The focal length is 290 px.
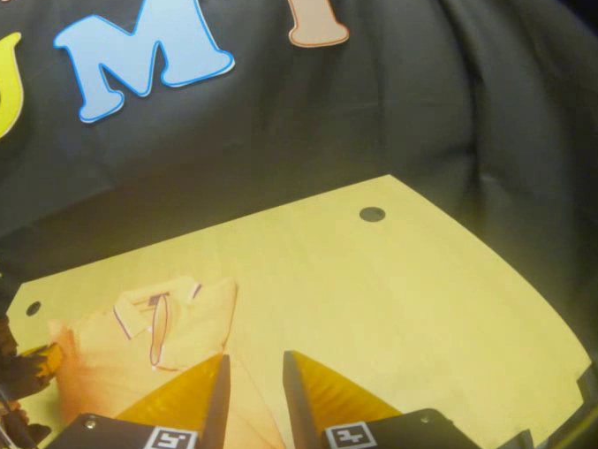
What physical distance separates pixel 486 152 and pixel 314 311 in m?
0.611

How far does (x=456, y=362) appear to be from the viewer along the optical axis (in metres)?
0.277

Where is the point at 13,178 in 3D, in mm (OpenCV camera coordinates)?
(-681, -141, 414)

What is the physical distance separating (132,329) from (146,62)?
0.577 metres

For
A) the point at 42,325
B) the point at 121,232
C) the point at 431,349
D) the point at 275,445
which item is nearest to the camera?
the point at 275,445

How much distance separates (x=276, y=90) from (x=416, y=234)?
0.427m

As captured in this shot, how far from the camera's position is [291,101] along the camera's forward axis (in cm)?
55.3

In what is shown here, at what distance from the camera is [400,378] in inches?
10.95

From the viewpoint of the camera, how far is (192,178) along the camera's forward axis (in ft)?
1.878

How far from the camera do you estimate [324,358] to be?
0.322 meters

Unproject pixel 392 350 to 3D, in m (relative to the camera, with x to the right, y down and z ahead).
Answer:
(0.126, 0.178, 0.317)

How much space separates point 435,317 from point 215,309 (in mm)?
324

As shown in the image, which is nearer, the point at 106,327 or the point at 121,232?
the point at 106,327

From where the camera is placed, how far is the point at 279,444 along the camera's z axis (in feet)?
0.717

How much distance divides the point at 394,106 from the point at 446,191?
0.304 metres

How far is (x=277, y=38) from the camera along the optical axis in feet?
1.552

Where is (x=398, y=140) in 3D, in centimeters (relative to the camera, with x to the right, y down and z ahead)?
(25.8, -23.7, 66.0)

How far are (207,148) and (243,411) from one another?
53.6cm

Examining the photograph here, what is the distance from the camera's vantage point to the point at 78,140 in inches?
17.45

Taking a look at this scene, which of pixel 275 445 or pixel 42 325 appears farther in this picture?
pixel 42 325

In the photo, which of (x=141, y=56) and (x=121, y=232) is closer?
(x=141, y=56)

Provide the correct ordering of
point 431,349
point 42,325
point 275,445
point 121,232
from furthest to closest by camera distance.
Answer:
point 121,232 → point 42,325 → point 431,349 → point 275,445

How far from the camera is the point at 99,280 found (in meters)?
0.506
